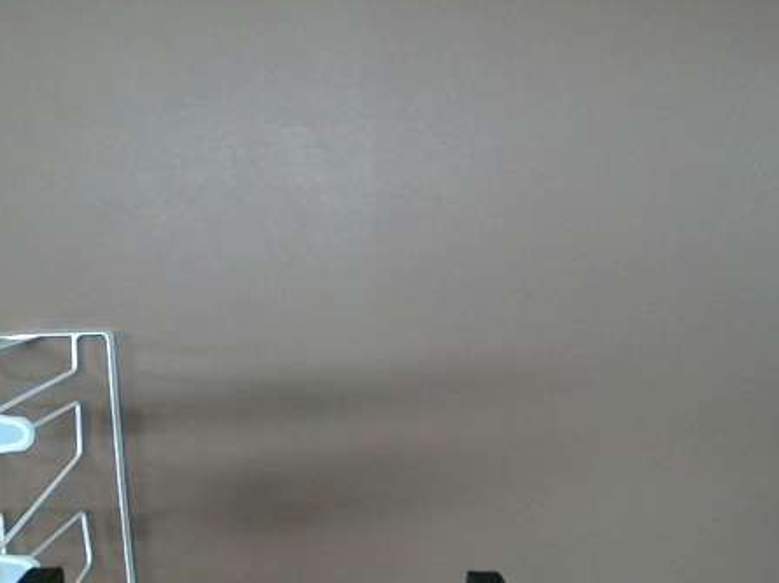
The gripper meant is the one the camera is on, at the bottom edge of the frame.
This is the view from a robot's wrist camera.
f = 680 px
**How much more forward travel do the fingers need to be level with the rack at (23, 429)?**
I'd say 19.9 cm.

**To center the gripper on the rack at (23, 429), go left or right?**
Going by the photo, left.

